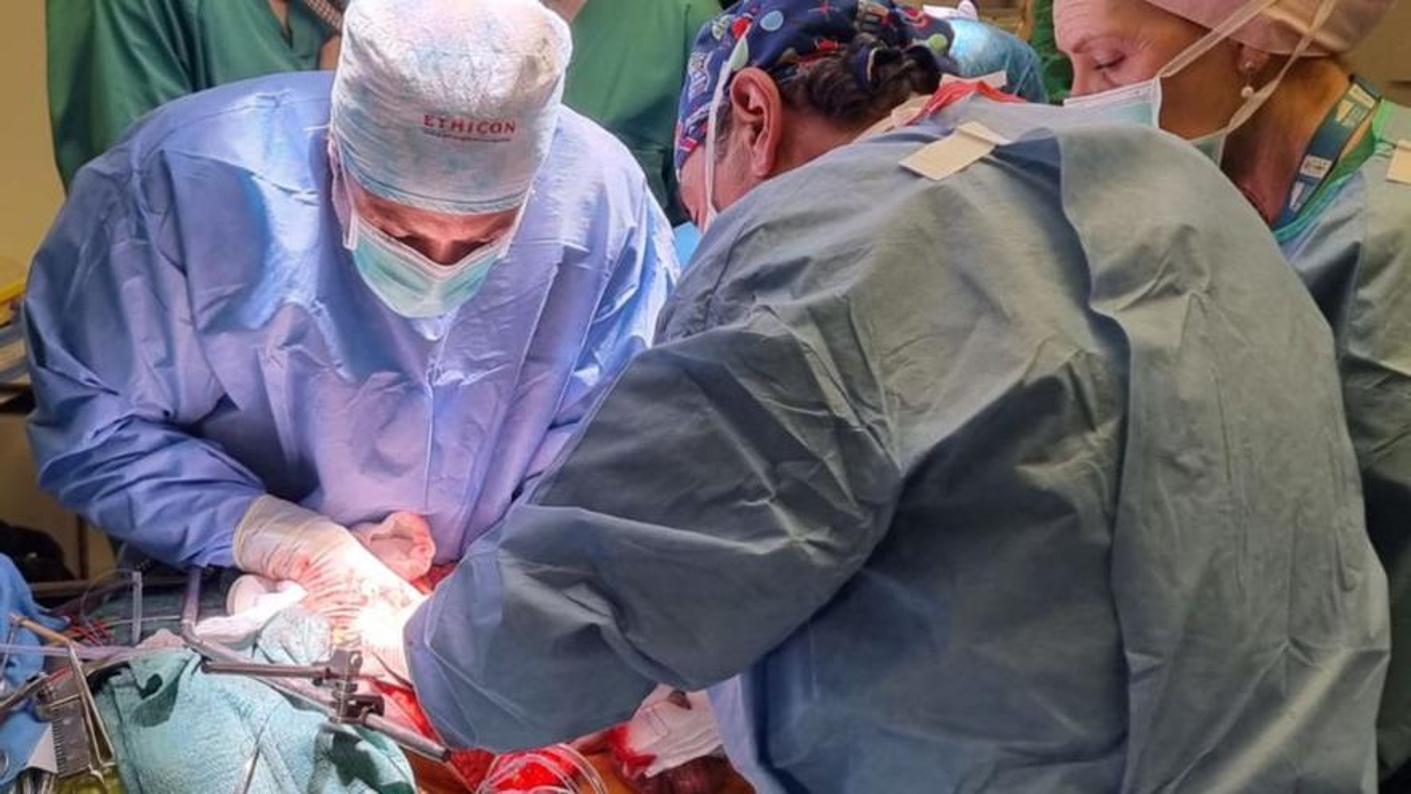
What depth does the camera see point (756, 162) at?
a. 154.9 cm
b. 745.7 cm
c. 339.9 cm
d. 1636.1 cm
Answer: a
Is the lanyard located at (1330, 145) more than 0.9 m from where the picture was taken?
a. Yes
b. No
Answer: a
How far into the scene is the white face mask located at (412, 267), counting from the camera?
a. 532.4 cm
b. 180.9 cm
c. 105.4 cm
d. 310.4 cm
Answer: b
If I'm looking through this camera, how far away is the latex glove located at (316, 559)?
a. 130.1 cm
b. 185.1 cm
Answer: b
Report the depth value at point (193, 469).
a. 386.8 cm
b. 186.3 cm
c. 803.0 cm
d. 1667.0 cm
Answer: b
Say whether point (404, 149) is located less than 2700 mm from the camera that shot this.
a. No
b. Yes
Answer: b
